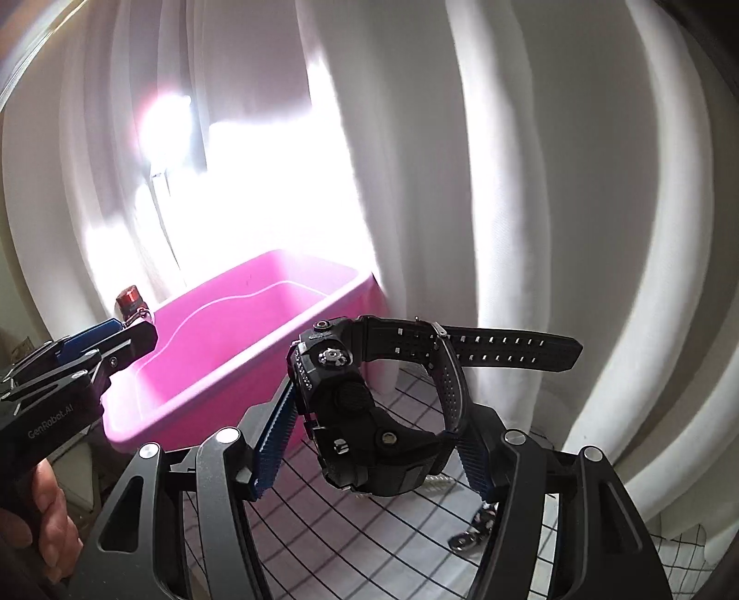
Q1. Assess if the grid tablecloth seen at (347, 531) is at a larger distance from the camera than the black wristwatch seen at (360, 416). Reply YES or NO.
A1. YES

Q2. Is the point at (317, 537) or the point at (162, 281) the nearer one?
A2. the point at (317, 537)

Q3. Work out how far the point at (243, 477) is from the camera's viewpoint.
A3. 6.3 cm

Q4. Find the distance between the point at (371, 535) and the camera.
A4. 24.3 cm

